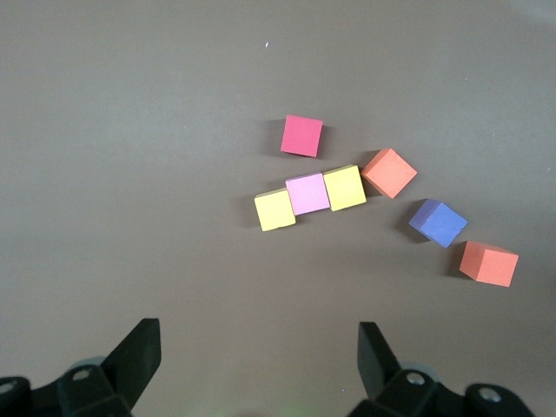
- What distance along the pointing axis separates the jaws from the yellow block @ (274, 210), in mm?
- Close to 414 mm.
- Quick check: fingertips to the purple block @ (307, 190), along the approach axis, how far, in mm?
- Around 414 mm to go.
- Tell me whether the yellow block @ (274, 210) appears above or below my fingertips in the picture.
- In the picture, the yellow block @ (274, 210) is above the fingertips.
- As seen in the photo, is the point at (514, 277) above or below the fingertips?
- The point at (514, 277) appears above the fingertips in the photo.
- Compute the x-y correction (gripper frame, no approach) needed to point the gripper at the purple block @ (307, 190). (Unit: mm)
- It's 56 mm to the right and 63 mm up.
